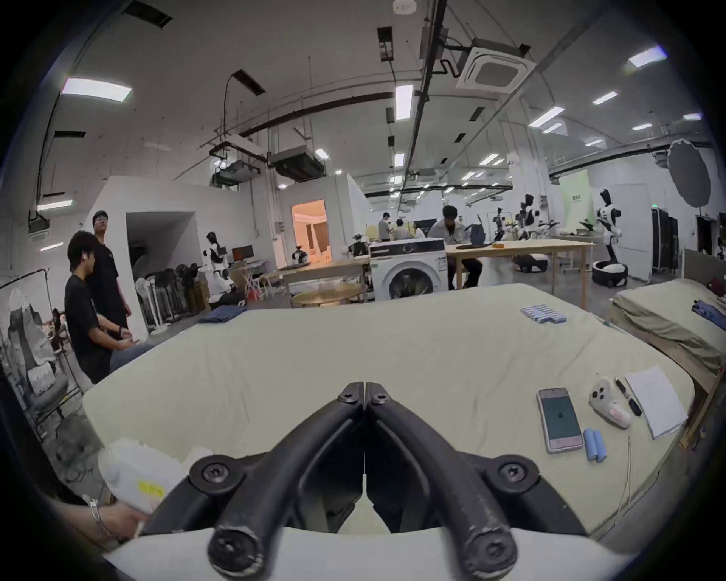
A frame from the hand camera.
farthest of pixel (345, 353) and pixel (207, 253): Pixel (207, 253)
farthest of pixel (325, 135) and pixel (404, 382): Pixel (325, 135)
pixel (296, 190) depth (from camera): 629 cm
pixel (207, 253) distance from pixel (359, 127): 688 cm
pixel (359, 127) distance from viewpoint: 651 cm
